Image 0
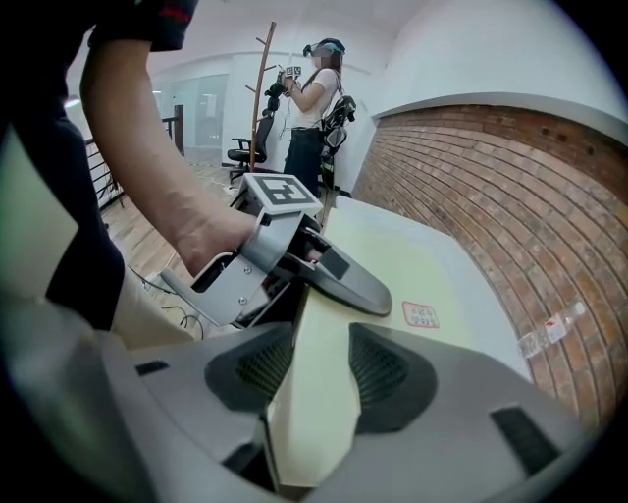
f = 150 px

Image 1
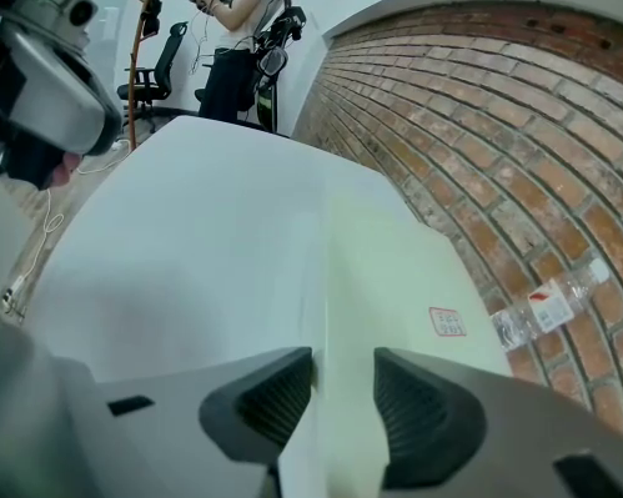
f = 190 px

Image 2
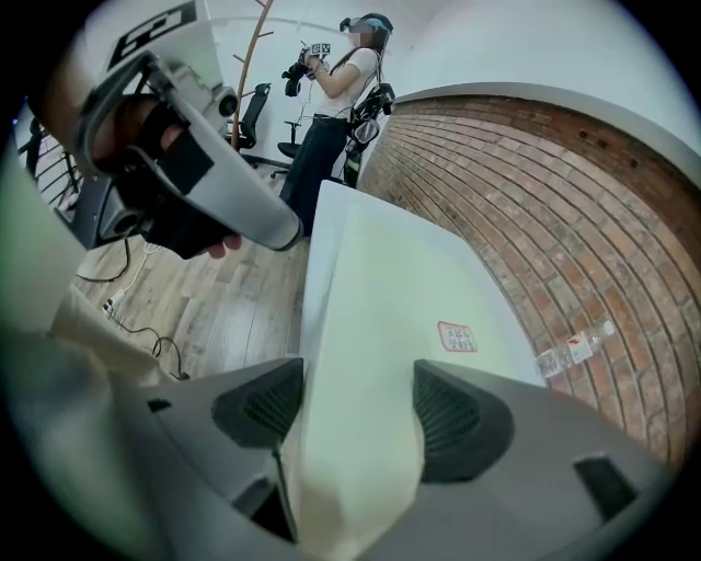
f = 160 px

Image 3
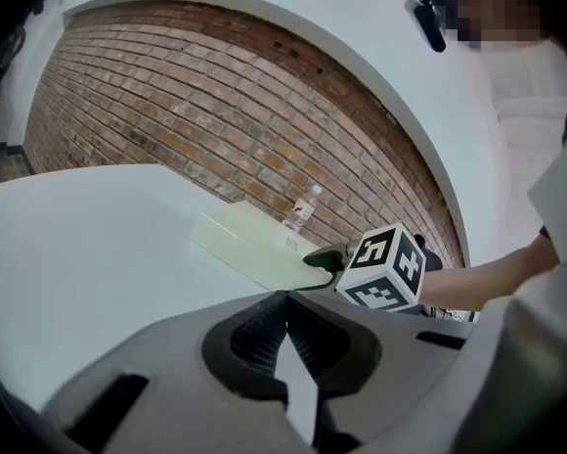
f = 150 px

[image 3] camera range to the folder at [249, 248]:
25.7cm
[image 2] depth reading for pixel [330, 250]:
22.7cm
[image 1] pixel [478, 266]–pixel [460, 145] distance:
28.6cm
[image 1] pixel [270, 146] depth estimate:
39.4cm
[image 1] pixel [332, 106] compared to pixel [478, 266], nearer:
Pixel [478, 266]
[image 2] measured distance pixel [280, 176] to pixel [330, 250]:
239.8cm
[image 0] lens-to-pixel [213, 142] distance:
224.1cm
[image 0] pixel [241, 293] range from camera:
9.4cm
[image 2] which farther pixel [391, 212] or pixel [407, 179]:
Pixel [407, 179]
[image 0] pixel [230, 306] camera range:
8.8cm
